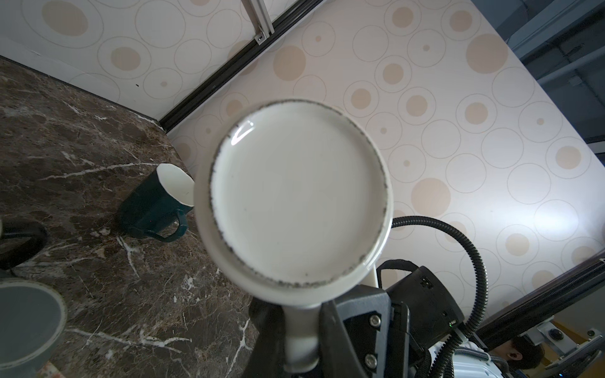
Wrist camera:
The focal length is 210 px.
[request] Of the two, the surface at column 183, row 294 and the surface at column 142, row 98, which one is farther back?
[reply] The surface at column 142, row 98.
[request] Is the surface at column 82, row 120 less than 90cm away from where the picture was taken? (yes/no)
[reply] Yes.
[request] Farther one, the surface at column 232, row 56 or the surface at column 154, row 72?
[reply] The surface at column 232, row 56.
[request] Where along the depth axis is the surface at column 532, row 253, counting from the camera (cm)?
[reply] 56.6cm.
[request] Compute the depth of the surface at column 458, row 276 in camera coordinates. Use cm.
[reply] 59.3cm.
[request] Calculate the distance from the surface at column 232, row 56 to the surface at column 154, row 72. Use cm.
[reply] 22.4cm.
